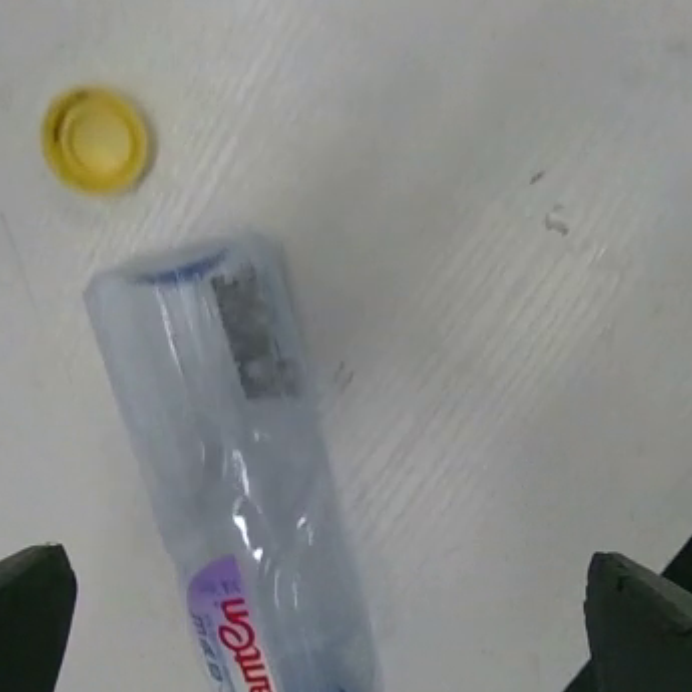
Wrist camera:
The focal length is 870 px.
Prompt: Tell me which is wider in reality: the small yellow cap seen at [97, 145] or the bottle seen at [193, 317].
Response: The bottle

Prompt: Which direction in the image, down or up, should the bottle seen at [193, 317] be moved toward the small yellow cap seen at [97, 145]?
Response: Up

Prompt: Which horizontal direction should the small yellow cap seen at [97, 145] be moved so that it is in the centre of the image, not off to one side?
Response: Right

